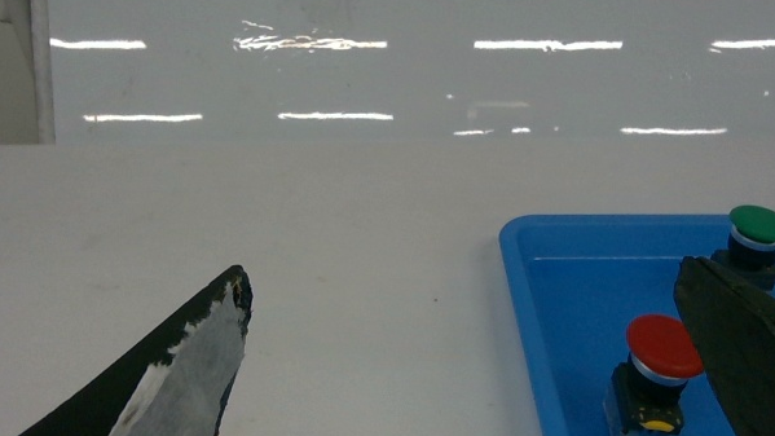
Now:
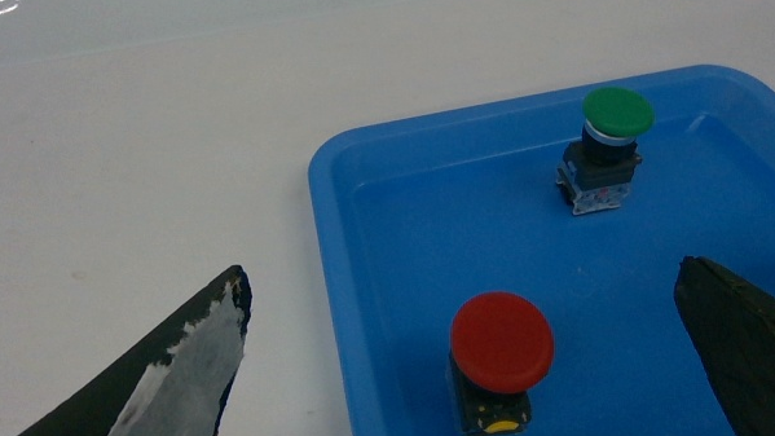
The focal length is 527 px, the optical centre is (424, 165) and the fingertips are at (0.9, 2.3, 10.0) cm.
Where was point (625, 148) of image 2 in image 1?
[767, 254]
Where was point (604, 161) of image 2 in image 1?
[748, 265]
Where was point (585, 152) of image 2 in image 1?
[730, 256]
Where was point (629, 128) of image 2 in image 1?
[771, 235]
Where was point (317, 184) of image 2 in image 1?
[508, 245]
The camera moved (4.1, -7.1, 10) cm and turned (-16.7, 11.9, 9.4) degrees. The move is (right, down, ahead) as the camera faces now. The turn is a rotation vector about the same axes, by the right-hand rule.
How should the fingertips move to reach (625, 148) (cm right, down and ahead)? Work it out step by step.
Match in image 1: (767, 254)
Lens distortion: small
With the camera's turn undone = (767, 254) rotated by (16.7, -11.9, -9.4) degrees = (627, 55)
Shift in y = 55 − 148 = -93 px
Pixels from centre = 55 − 165 = -110 px
Depth = (focal length × move down − pixels from centre × move ahead) ÷ shift = (527 × (-7.1) − (-110) × 10) ÷ (-93) = (-3741.7 − (-1100)) ÷ (-93) = -2641.7 ÷ (-93) = 28.4 cm
Right of the camera = (x − centre x) × depth ÷ focal length = (625 − 424) × 28.4 ÷ 527 = 10.8 cm
Down from the camera = (y − centre y) × depth ÷ focal length = (148 − 165) × 28.4 ÷ 527 = -0.9 cm
Offset = (right, down, depth) − fingertips = (10.8, -0.9, 28.4) − (0.9, 2.3, 10.0) = (9.9, -3.2, 18.4) cm
Is that point where the fingertips would close? no
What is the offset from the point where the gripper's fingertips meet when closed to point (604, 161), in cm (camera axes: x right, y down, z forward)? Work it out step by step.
Match in image 1: (748, 265)
Lens distortion: small
With the camera's turn undone = (748, 265) rotated by (16.7, -11.9, -9.4) degrees = (611, 67)
Shift in y = 67 − 161 = -94 px
Pixels from centre = 67 − 165 = -98 px
Depth = (focal length × move down − pixels from centre × move ahead) ÷ shift = (527 × (-7.1) − (-98) × 10) ÷ (-94) = (-3741.7 − (-980)) ÷ (-94) = -2761.7 ÷ (-94) = 29.4 cm
Right of the camera = (x − centre x) × depth ÷ focal length = (604 − 424) × 29.4 ÷ 527 = 10.0 cm
Down from the camera = (y − centre y) × depth ÷ focal length = (161 − 165) × 29.4 ÷ 527 = -0.2 cm
Offset = (right, down, depth) − fingertips = (10.0, -0.2, 29.4) − (0.9, 2.3, 10.0) = (9.1, -2.5, 19.4) cm
Is that point where the fingertips would close? no
